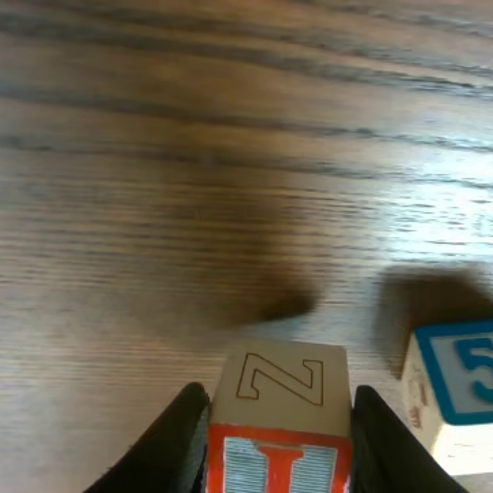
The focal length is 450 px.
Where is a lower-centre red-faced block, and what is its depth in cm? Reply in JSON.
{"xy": [278, 430], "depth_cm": 8.2}
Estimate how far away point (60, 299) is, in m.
0.111
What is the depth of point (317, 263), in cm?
10.8
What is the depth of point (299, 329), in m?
0.124
